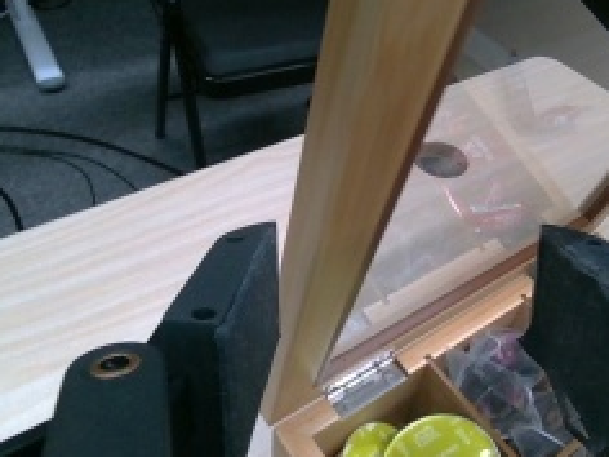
more remote of the point at (x=437, y=414) and the point at (x=225, y=138): the point at (x=225, y=138)
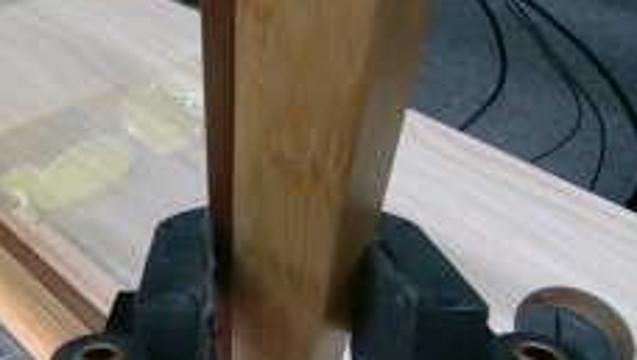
more remote of the point at (x=465, y=294) and the point at (x=616, y=193): the point at (x=616, y=193)
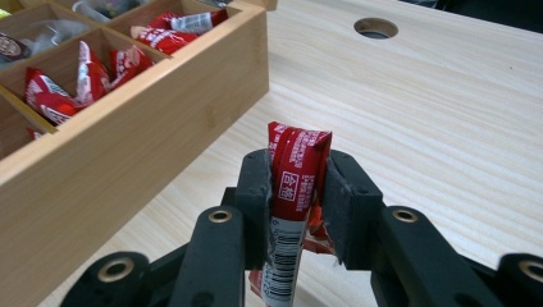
more remote of the point at (x=436, y=113) and the point at (x=28, y=273): the point at (x=436, y=113)
